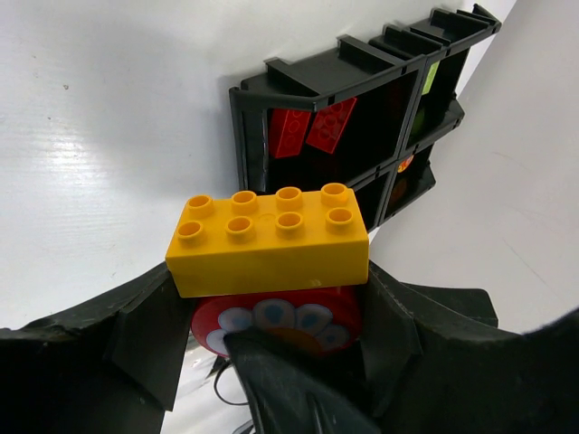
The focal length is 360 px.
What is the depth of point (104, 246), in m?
0.308
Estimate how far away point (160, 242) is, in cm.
35.0
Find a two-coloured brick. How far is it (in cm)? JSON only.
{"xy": [272, 240], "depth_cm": 11.3}
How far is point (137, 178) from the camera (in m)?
0.290
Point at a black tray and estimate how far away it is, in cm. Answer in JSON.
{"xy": [242, 136], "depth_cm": 29.7}
